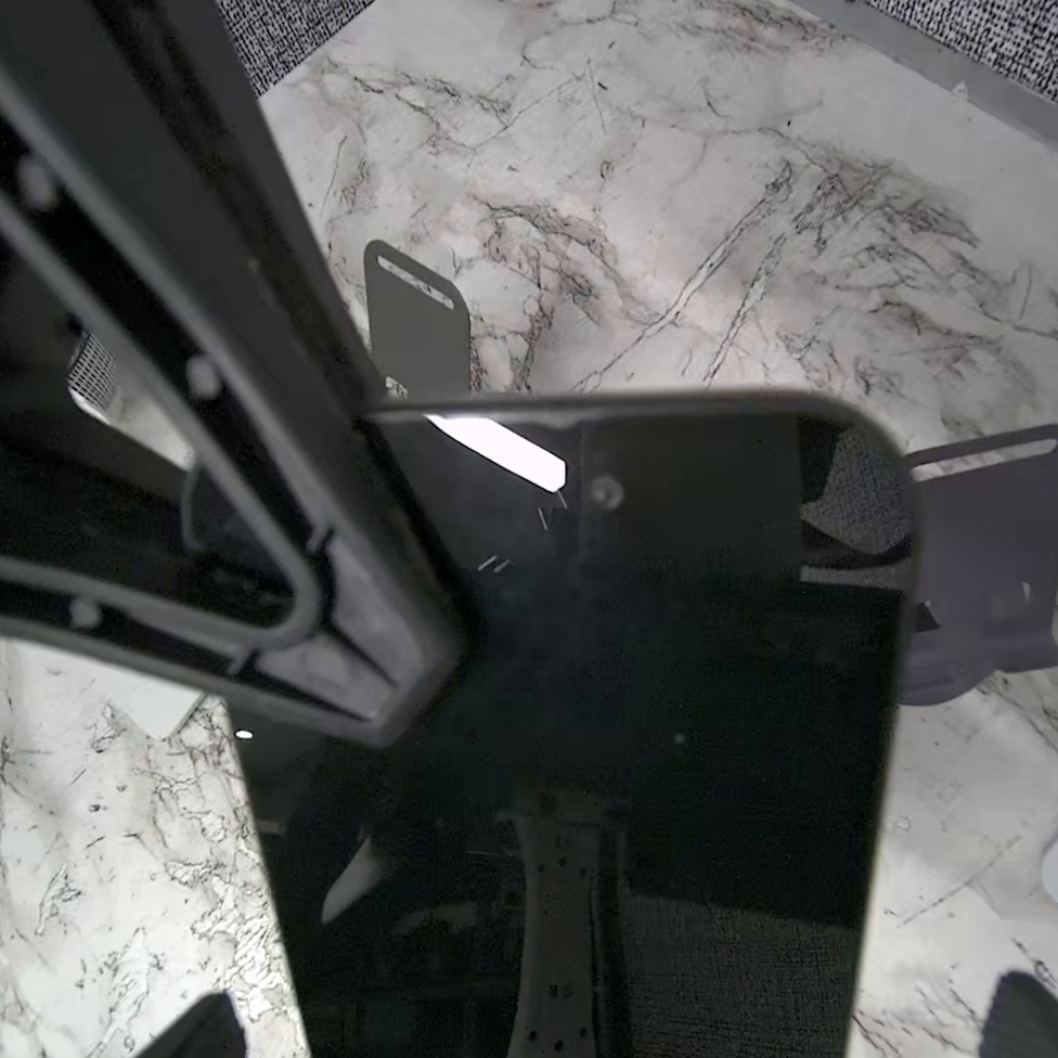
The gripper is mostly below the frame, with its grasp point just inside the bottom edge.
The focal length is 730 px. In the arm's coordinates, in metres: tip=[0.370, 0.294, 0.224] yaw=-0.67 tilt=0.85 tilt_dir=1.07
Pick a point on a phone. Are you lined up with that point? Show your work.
Phone: at (631, 675)
Going straight down, the gripper lands at: (563, 1039)
Gap right in the picture ≈ 0.013 m
Gap up in the picture ≈ 0.035 m
Picture right, in the arm's axes = (cos(yaw), sin(yaw)) = (cos(-0.67), sin(-0.67)) = (0.784, -0.621)
Picture up, in the arm's axes = (-sin(yaw), cos(yaw)) = (0.621, 0.784)
Move = gap right × picture right + gap up × picture up = 0.013 × (0.784, -0.621) + 0.035 × (0.621, 0.784) = (0.032, 0.019) m
New position = tip + move = (0.370, 0.294) + (0.032, 0.019) = (0.402, 0.313) m
Length of the move = √(0.032² + 0.019²) = 0.037 m
Lined up (within 0.02 m)? 0.037 ≥ 0.02, so no
